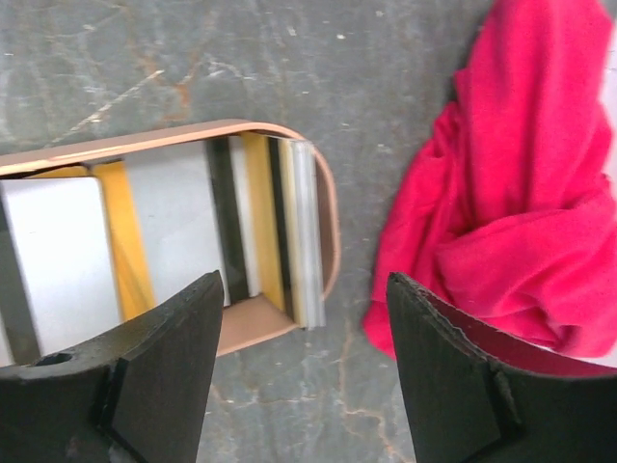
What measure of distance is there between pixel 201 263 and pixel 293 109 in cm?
9.2

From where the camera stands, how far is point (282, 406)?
275 mm

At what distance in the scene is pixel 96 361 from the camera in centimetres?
7.1

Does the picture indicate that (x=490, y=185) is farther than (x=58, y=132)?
Yes

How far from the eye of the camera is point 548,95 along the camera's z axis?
210 mm

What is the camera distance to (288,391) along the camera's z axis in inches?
10.76

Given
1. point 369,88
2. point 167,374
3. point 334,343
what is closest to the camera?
point 167,374

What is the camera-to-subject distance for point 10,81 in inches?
6.52

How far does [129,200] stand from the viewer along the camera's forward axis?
0.591 feet

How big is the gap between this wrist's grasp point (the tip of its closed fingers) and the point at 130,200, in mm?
87

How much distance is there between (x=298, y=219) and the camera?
0.173 meters

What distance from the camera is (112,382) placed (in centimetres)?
6.6

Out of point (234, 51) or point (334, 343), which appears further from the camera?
point (334, 343)

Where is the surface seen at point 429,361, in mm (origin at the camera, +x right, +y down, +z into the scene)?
(29, 31, 98)

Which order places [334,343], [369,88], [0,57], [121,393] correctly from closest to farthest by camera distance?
1. [121,393]
2. [0,57]
3. [369,88]
4. [334,343]

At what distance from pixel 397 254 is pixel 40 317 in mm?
190

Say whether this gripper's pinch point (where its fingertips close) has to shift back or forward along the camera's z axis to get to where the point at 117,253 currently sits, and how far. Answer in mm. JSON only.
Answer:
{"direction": "forward", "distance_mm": 35}

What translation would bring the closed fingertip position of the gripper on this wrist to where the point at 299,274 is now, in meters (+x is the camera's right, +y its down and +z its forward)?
(-0.002, 0.001, 0.033)

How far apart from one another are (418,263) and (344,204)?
0.058 m

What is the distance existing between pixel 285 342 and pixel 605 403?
22.6 centimetres

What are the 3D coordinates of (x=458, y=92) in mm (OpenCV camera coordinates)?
(86, -80, 238)

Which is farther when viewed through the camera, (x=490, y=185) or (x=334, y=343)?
(x=334, y=343)

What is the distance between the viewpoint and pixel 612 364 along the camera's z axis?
0.322 metres

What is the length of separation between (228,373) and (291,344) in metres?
0.042

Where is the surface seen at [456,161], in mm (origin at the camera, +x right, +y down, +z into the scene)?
(87, -41, 243)

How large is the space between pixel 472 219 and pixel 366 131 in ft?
0.271

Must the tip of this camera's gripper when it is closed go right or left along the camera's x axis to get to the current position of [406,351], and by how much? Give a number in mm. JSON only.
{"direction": "right", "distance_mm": 30}
